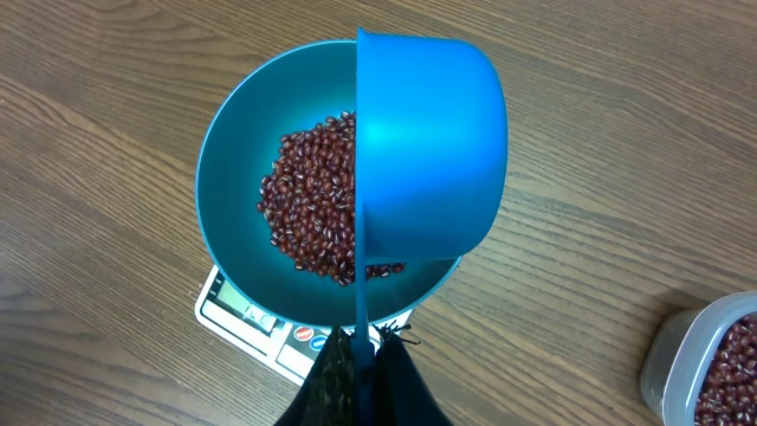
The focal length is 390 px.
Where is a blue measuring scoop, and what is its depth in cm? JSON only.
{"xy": [428, 149], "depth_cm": 9.4}
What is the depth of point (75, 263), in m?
0.339
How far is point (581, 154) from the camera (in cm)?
30.8
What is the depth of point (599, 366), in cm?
28.6
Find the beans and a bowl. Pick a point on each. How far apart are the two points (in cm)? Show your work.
Beans: pixel (310, 202), depth ≈ 26.9 cm
Bowl: pixel (237, 178), depth ≈ 25.9 cm
Difference across the image ≈ 5.1 cm
Depth difference = 26.9 − 25.9 = 1.0 cm
Total distance = √(difference across the image² + depth difference²) = √(5.1² + 1.0²) = 5.2 cm
